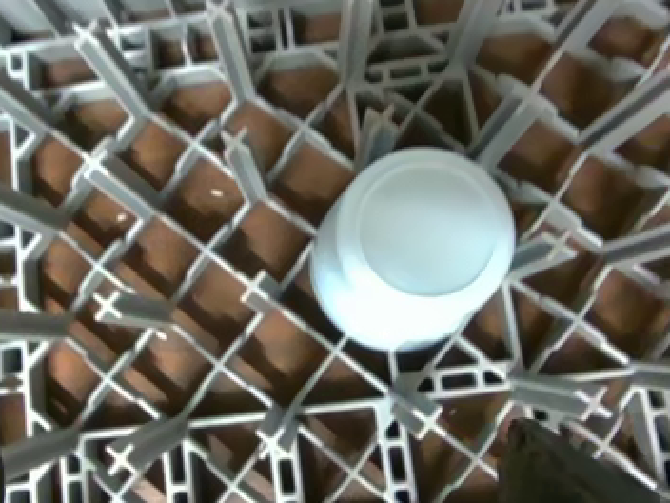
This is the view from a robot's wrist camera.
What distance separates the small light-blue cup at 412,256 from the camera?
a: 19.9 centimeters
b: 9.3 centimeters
a
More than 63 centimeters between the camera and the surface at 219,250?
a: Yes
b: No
b
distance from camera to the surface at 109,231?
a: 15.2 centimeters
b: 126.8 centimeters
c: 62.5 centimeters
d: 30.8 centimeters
d
